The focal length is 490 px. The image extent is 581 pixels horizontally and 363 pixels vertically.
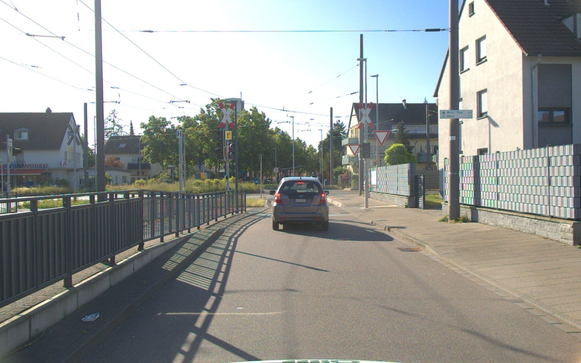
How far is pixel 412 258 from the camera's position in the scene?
9501 mm

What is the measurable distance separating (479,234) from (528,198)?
54.6 inches

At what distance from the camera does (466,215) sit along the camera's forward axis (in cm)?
1504

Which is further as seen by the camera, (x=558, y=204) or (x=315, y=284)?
(x=558, y=204)

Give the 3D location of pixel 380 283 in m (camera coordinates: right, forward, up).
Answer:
(1.26, 7.24, -1.49)

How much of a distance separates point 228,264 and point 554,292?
202 inches

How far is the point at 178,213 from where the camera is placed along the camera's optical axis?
36.1ft

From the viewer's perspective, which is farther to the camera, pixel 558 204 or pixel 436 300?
pixel 558 204

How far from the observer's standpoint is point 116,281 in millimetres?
6372

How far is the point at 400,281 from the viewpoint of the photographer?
7.44 metres

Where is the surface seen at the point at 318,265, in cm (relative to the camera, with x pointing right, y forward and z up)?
(42, 868, -147)

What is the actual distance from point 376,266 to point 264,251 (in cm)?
264

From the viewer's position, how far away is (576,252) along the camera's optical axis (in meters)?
8.83

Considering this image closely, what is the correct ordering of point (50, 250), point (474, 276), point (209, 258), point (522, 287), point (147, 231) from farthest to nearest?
point (209, 258) > point (147, 231) > point (474, 276) > point (522, 287) > point (50, 250)

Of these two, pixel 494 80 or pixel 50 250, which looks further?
pixel 494 80

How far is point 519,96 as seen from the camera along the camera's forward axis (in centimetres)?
2250

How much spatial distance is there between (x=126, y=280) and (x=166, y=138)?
7383cm

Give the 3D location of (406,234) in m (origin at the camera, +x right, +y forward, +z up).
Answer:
(2.85, 12.54, -1.37)

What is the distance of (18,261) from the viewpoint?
4.31 meters

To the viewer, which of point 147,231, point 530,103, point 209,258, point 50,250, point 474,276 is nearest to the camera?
point 50,250

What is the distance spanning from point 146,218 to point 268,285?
2.64 meters

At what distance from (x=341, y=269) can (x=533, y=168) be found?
225 inches

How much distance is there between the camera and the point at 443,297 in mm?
6393
